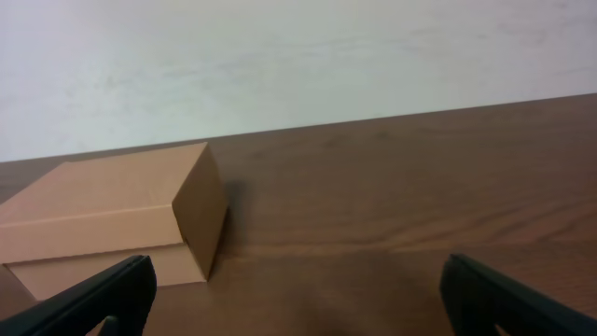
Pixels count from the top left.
Operator: Can you measure the pale wall at (279,56) to the container at (111,219) (millimeters)?
Robot: 410
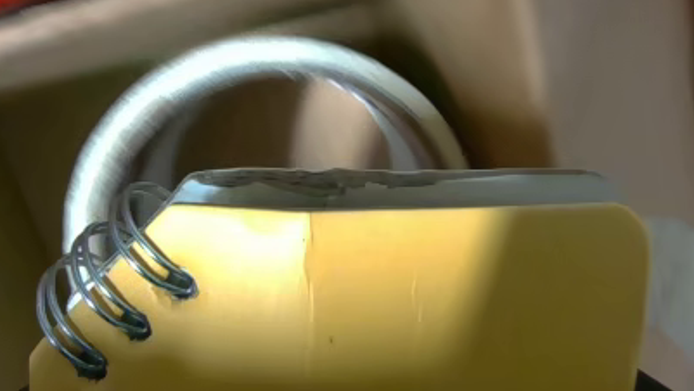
Operator: Can you measure the surface at (372,338) to the yellow spiral-bound notebook at (343,338) (millimeters)?
Robot: 4
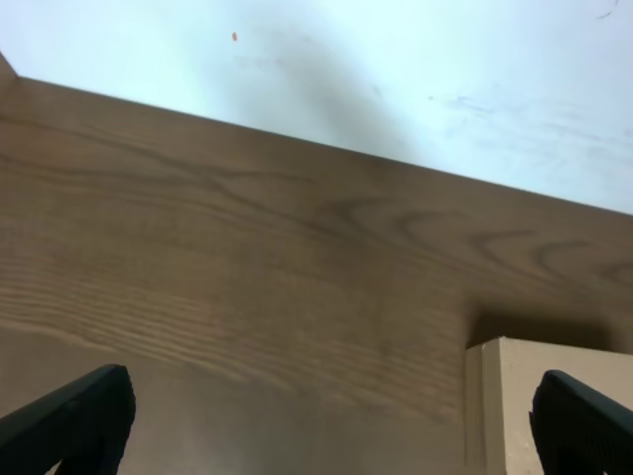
Operator: Can you measure the plain white wall at (436,78) to the box at (615,382) (millimeters)?
Robot: 388
